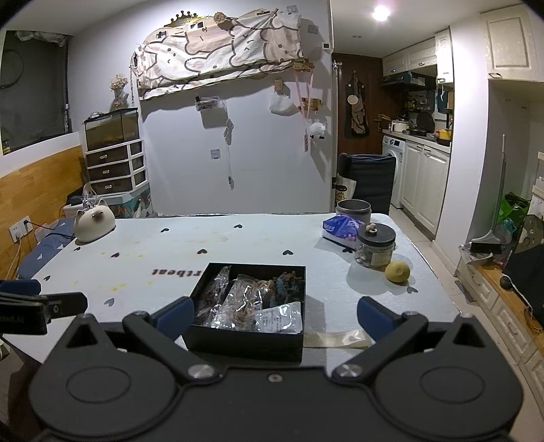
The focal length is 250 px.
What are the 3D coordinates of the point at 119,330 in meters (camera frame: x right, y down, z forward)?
(-0.061, 0.037, 0.079)

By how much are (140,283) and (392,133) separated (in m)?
3.063

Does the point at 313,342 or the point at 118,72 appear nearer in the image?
the point at 313,342

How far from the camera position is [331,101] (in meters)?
1.206

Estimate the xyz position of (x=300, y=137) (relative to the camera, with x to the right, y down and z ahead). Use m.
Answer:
(0.132, -0.536, 1.308)

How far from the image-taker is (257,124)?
1.288 metres

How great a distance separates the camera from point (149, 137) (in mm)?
1326

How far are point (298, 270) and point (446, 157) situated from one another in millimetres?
1924

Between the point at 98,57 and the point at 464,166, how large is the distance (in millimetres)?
2673

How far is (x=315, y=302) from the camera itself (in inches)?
19.18

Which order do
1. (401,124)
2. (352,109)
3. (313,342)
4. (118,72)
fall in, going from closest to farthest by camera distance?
(313,342)
(118,72)
(401,124)
(352,109)

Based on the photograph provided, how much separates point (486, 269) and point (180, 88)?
2214mm

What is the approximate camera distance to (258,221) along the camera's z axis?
82.7cm

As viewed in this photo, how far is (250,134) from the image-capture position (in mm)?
1317

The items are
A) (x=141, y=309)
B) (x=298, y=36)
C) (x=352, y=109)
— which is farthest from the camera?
(x=352, y=109)

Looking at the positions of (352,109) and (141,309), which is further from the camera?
(352,109)

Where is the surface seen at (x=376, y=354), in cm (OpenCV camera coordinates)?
(3.1, 3.7, 6.8)

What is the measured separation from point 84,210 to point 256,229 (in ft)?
2.121

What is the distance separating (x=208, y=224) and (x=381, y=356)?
80.6cm

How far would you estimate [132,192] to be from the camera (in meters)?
1.263

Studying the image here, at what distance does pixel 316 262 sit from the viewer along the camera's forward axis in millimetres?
611

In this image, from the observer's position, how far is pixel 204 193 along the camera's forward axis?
1482 millimetres

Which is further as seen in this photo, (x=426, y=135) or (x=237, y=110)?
(x=426, y=135)
